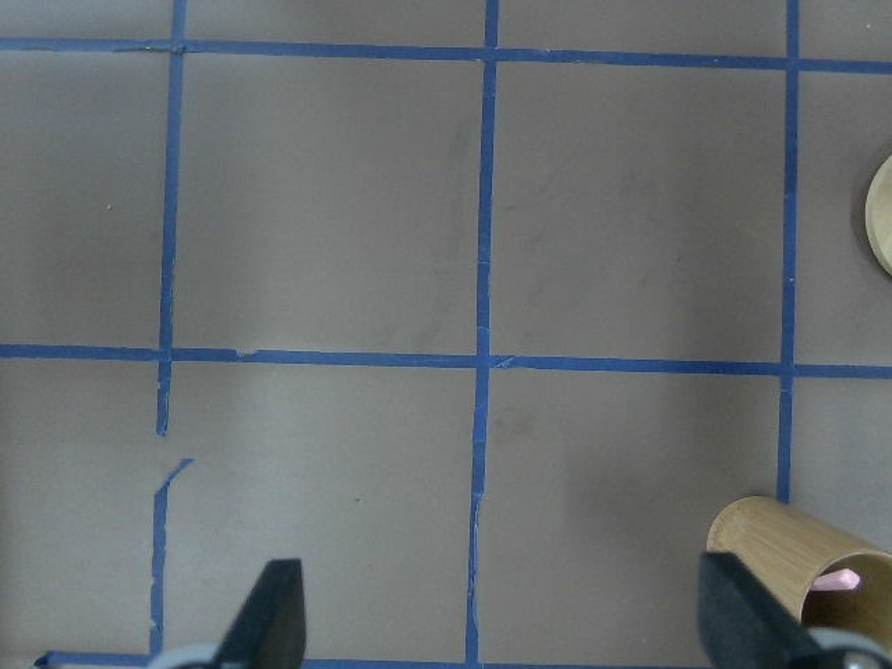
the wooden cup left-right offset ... Right 0.205 meters.
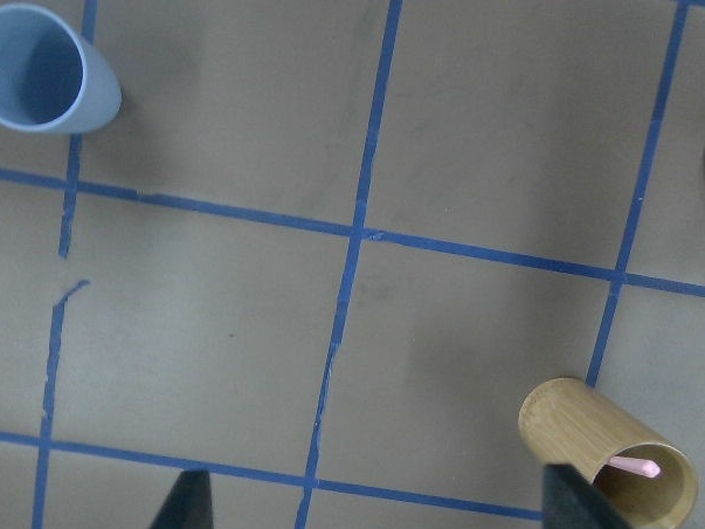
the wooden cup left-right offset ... Right 0.167 meters.
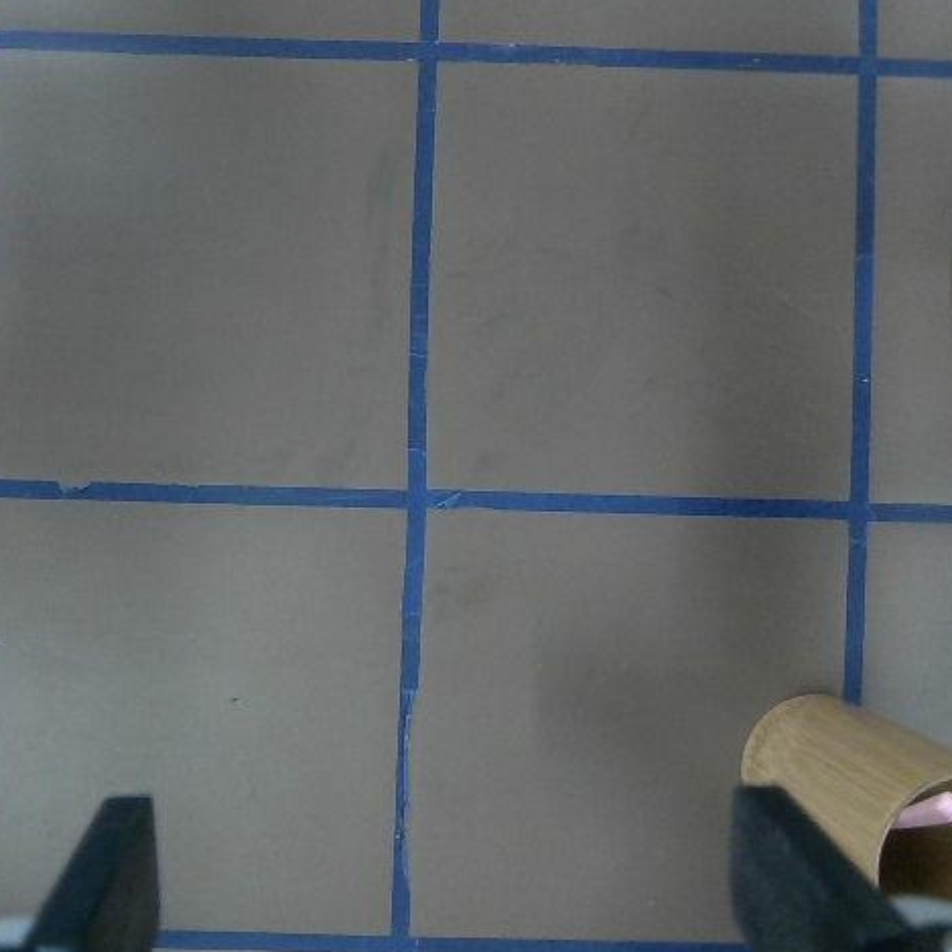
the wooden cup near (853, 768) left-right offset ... Right 0.202 meters.
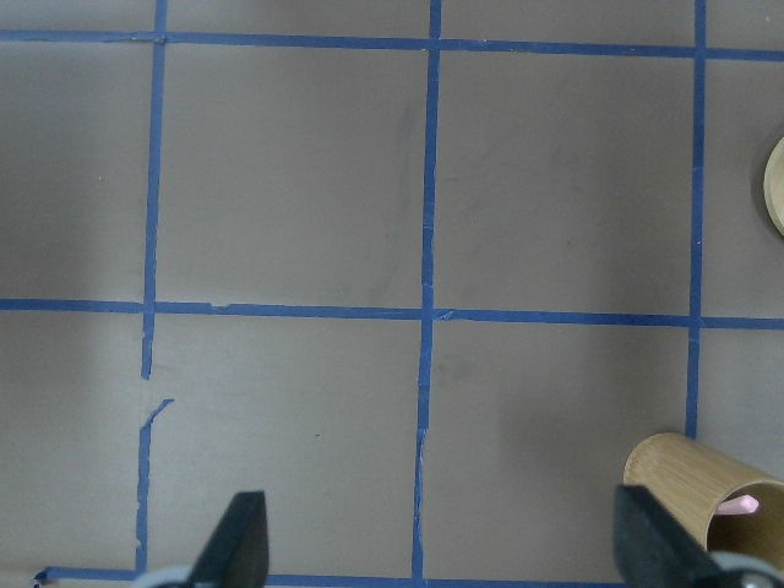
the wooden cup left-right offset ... Right 0.205 meters.
